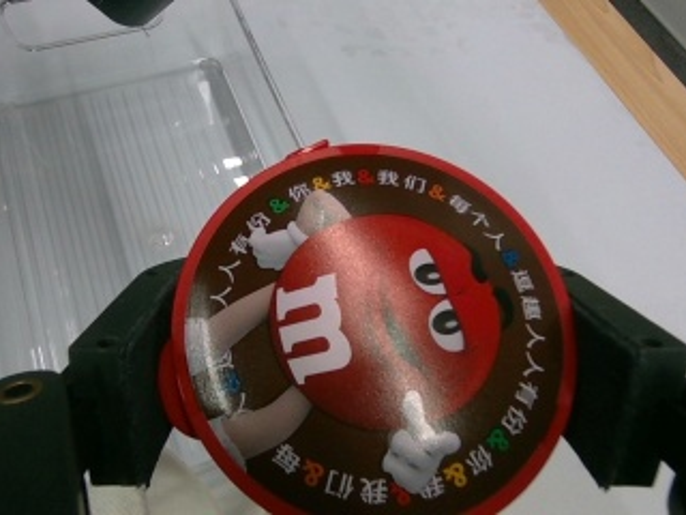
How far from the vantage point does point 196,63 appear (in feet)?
1.050

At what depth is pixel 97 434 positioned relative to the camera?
6.7cm

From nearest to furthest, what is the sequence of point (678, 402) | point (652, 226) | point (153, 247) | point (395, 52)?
point (678, 402), point (153, 247), point (652, 226), point (395, 52)

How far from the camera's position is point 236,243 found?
81mm

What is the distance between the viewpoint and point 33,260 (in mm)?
245

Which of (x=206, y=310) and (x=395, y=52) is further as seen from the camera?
(x=395, y=52)

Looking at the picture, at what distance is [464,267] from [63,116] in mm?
299

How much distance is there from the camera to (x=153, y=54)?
318 millimetres

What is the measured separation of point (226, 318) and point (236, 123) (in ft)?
0.831

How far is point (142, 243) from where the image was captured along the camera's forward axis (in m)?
0.260

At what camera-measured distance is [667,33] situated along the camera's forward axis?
1.278 meters

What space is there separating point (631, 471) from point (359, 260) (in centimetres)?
5.3

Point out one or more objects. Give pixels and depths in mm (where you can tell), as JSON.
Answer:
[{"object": "clear plastic tray", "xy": [106, 181]}, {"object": "white table", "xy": [419, 89], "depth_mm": 342}, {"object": "round red candy tin", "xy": [369, 331], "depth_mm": 79}]

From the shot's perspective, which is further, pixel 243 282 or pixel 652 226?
pixel 652 226

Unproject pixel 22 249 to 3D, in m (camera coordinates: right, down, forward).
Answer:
(-0.179, -0.004, 0.247)

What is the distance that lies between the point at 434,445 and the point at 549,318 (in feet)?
0.096

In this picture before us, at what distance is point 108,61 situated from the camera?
0.309m

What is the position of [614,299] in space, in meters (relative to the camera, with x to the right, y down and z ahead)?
(0.046, 0.007, 0.083)
